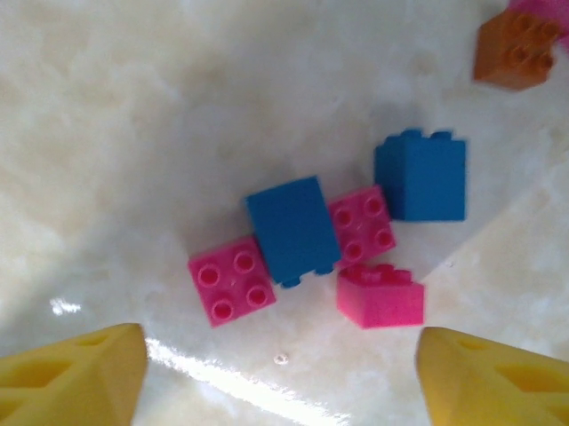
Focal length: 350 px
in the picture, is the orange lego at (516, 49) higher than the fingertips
Yes.
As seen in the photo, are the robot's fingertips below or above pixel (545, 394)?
Above.
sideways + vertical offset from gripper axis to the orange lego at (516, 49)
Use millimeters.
Right by 118 mm, up by 71 mm.
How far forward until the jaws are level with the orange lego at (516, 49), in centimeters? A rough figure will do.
12 cm.
